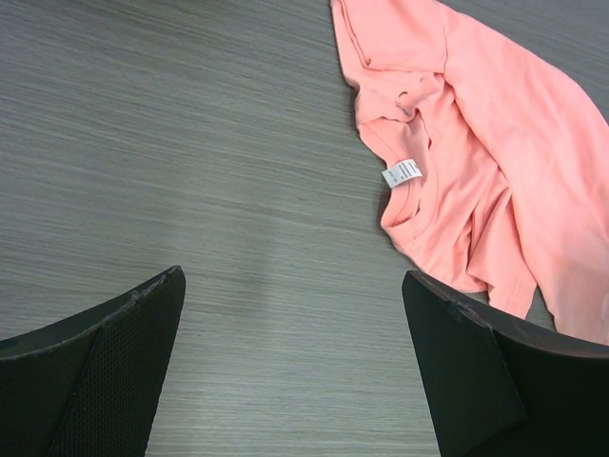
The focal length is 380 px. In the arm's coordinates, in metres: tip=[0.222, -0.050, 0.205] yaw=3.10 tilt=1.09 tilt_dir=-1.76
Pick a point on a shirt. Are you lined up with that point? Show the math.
Shirt: pixel (476, 143)
Where the gripper would land if lowered straight down: (240, 291)
Error right in the picture ≈ 0.265 m
Error up in the picture ≈ 0.171 m
Picture right, in the arm's axes = (cos(yaw), sin(yaw)) = (cos(3.10), sin(3.10)) = (-0.999, 0.042)
Picture up, in the arm's axes = (-sin(yaw), cos(yaw)) = (-0.042, -0.999)
Move = error right × picture right + error up × picture up = 0.265 × (-0.999, 0.042) + 0.171 × (-0.042, -0.999) = (-0.272, -0.160) m
Goal = tip + move = (0.222, -0.050) + (-0.272, -0.160) = (-0.050, -0.210) m
Distance to move = √((-0.272)² + (-0.160)²) = 0.316 m
Lined up (within 0.02 m)? 0.316 ≥ 0.02, so no
